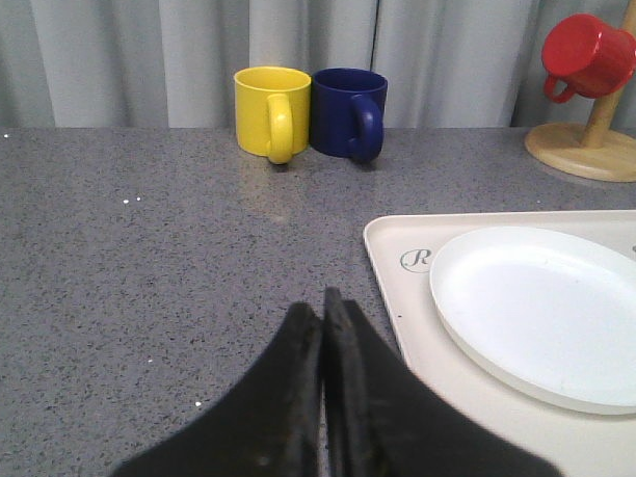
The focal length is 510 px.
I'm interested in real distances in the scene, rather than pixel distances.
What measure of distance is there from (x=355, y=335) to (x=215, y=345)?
0.264 metres

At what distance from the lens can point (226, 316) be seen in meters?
0.369

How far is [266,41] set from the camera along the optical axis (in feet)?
1.967

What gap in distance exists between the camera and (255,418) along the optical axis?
7.1 centimetres

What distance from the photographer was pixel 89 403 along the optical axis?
30.6 centimetres

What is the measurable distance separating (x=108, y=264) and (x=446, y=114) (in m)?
0.475

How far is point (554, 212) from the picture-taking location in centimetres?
48.7

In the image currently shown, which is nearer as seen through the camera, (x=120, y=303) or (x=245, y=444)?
(x=245, y=444)

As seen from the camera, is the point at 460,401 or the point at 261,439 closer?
the point at 261,439

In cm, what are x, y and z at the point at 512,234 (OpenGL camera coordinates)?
(16.9, 0.4, -44.3)

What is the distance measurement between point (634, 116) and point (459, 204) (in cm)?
39.3

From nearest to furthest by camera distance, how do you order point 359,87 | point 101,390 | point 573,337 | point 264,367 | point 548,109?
point 264,367 → point 101,390 → point 573,337 → point 359,87 → point 548,109

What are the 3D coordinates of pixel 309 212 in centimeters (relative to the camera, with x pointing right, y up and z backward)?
(-0.9, 2.5, -49.1)

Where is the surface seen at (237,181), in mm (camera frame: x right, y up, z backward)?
(-85, 60, -536)

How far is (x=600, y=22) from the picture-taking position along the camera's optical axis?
499 millimetres

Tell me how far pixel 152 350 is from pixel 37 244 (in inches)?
6.67

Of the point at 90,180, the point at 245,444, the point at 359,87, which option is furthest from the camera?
the point at 359,87

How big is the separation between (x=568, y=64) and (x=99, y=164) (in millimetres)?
504

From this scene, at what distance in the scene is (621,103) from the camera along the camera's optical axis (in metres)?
0.712

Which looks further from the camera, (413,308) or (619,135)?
(619,135)

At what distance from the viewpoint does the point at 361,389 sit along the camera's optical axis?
79mm

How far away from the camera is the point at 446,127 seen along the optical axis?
2.261 ft

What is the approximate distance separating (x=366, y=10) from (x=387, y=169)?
7.54 inches
